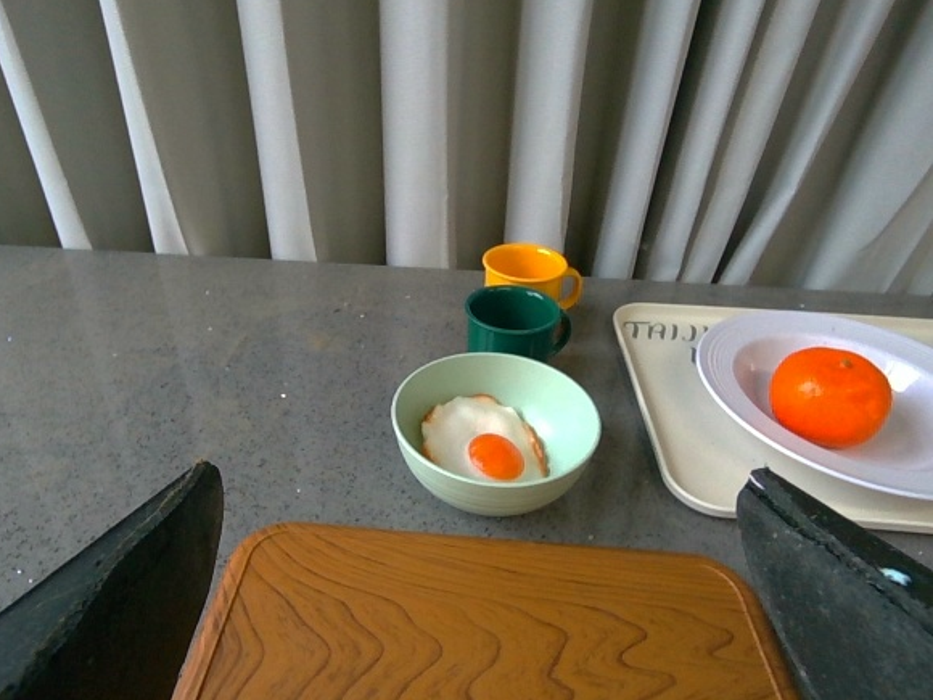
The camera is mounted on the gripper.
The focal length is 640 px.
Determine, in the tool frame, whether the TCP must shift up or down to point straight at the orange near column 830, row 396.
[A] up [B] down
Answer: [B] down
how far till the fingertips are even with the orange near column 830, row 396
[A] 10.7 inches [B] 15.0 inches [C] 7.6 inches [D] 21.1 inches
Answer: [A] 10.7 inches
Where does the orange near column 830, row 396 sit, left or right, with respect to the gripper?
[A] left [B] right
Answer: [B] right
